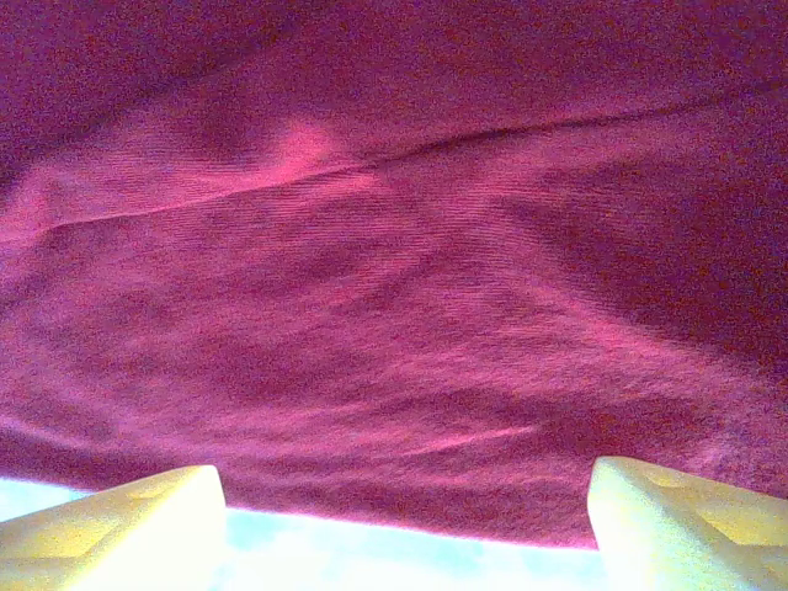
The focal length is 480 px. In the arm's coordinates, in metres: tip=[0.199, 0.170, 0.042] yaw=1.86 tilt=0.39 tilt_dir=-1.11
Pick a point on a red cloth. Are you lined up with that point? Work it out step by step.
Red cloth: at (392, 261)
Spot straight below the gripper: (449, 393)
Offset right in the image ~ -0.013 m
Offset up in the image ~ 0.033 m
Image right, in the arm's axes = (cos(yaw), sin(yaw)) = (cos(1.86), sin(1.86)) = (-0.285, 0.958)
Image up, in the arm's axes = (-sin(yaw), cos(yaw)) = (-0.958, -0.285)
Move = offset right * image right + offset up * image up = -0.013 * (-0.285, 0.958) + 0.033 * (-0.958, -0.285) = (-0.028, -0.022) m
New position = tip + move = (0.199, 0.170) + (-0.028, -0.022) = (0.171, 0.148) m
Distance to move = sqrt((-0.028)**2 + (-0.022)**2) = 0.036 m
Lined up (within 0.02 m)? 0.036 >= 0.02, so no
